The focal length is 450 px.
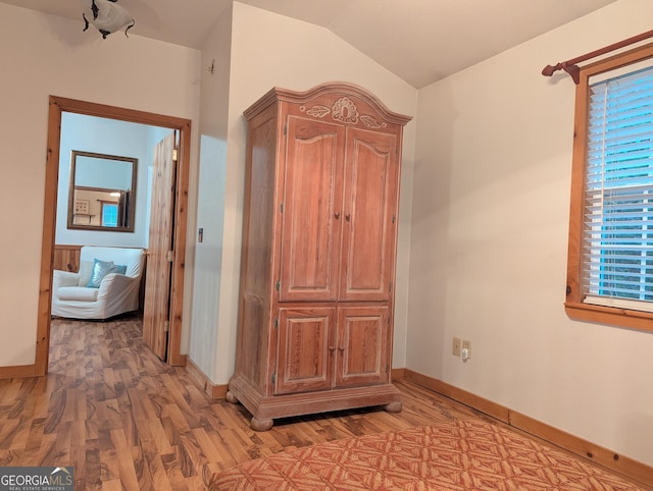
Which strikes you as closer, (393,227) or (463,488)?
(463,488)

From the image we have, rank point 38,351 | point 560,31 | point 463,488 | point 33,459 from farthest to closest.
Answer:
point 38,351, point 560,31, point 33,459, point 463,488

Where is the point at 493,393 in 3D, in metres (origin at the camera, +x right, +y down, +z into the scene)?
(1.06, 0.94, 2.87)

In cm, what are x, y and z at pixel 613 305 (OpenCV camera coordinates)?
(143, 30, 225)

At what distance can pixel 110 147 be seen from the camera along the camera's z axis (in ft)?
21.5

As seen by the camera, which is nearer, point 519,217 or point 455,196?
point 519,217

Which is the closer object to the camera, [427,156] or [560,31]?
[560,31]

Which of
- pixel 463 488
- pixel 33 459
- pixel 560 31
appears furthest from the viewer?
pixel 560 31

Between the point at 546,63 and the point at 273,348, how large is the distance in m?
2.29

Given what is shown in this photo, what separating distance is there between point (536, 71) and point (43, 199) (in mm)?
3420

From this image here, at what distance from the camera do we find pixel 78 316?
549 cm

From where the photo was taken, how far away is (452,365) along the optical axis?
10.5 feet

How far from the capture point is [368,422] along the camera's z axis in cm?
269

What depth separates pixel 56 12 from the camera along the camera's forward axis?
3229 millimetres

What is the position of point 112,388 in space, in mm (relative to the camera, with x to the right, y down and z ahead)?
(-1447, 970, 3061)

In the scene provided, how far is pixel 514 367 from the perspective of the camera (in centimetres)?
274

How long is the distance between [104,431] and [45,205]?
1779mm

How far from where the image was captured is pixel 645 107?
2170mm

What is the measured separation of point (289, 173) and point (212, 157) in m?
0.98

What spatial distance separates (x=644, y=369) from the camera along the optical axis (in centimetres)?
211

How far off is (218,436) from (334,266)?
1.12 meters

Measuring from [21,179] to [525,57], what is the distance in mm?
3480

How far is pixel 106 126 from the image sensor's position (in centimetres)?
650
